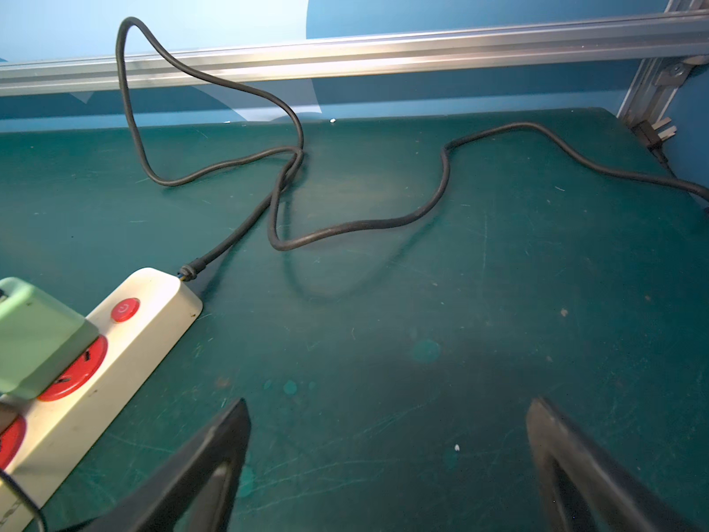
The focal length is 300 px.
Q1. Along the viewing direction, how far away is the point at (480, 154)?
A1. Roughly 12.6 in from the viewpoint.

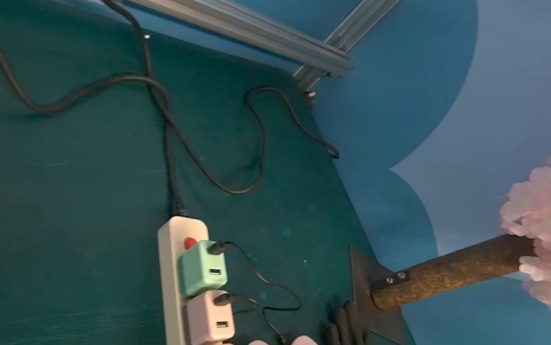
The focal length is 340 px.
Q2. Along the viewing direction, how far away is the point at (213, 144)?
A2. Roughly 18.5 in from the viewpoint.

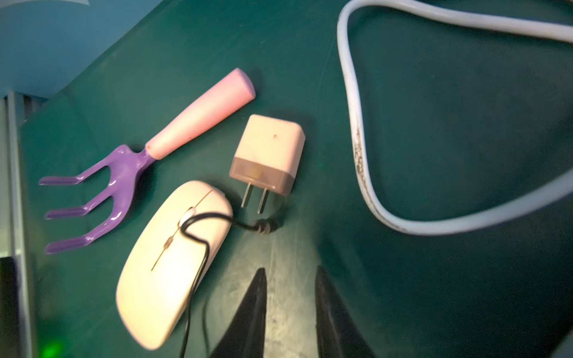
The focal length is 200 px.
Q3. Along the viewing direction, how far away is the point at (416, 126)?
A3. Roughly 5.4 in from the viewpoint.

